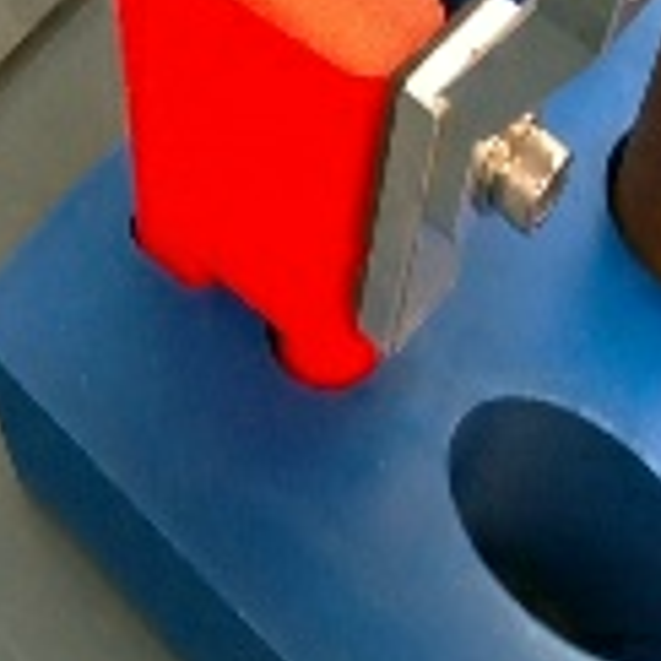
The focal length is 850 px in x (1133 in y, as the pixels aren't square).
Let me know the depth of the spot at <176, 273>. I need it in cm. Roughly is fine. 16
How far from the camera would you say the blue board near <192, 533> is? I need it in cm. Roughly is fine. 14
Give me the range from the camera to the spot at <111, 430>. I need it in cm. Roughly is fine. 15
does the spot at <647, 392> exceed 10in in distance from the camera nope
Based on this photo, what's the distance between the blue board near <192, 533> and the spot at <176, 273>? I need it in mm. 42
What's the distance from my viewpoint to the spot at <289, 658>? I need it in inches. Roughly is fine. 5
